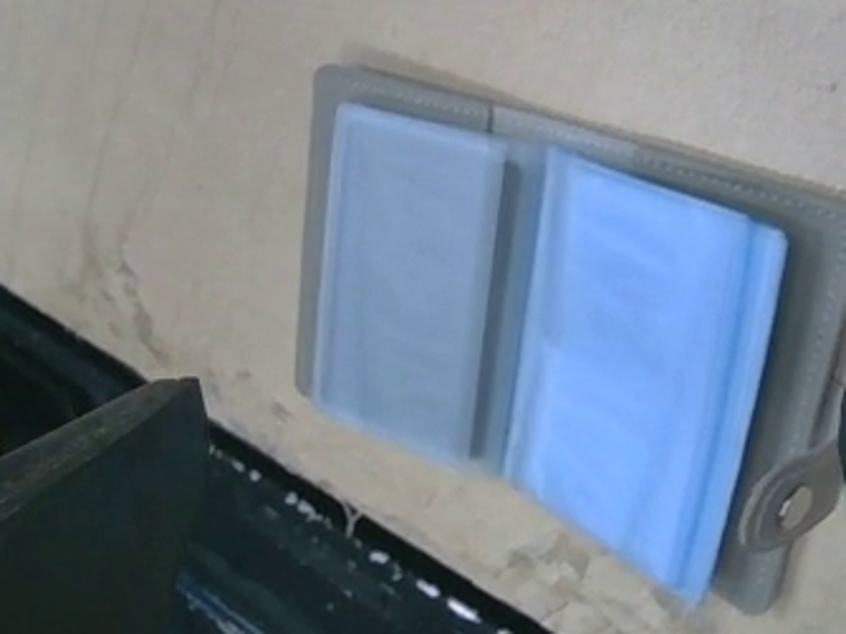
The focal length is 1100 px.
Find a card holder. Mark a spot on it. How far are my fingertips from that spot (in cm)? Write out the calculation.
Where the fingertips would meet: pixel (516, 417), depth ≈ 14.8 cm
Card holder: pixel (579, 289), depth ≈ 27.5 cm
Forward = object depth - fingertip depth = 27.5 - 14.8 = 12.7 cm
Right of the fingertips ≈ 1.4 cm
Down from the fingertips ≈ -0.9 cm
Distance = √(forward² + right² + down²) = √(12.7² + 1.4² + (-0.9)²) = 12.8 cm
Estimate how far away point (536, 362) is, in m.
0.29
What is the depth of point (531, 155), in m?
0.28
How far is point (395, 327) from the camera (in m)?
0.31
